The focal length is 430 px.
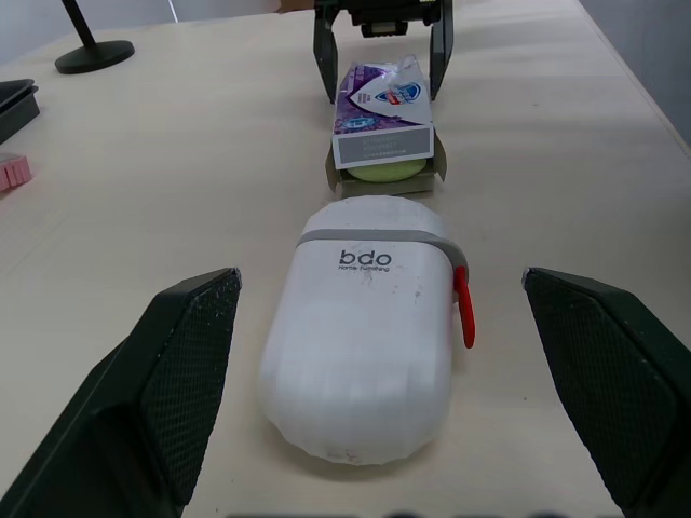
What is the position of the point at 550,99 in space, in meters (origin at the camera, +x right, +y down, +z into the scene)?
(0.147, -0.112, 0.305)

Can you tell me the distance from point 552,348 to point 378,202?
104 mm

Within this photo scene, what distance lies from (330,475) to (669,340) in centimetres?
10.6

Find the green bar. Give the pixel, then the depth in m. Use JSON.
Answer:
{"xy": [384, 169], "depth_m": 0.239}

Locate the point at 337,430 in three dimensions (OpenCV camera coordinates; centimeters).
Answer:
(-0.2, 5.0, 12.0)

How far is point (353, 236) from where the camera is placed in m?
0.164

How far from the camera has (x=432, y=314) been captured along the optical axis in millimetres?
141

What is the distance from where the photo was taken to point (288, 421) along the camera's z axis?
0.413 ft

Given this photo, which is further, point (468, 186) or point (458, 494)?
point (468, 186)

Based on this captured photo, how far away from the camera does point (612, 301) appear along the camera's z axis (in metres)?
0.073

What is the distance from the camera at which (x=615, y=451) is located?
70 millimetres

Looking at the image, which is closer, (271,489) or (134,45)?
(271,489)

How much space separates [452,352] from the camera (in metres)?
0.162

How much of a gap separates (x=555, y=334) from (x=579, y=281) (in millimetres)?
13

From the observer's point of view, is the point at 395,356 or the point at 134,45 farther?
the point at 134,45

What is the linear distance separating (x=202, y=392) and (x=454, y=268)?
0.114 meters

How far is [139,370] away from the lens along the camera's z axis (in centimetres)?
6.0

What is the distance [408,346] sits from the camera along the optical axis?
13.0cm
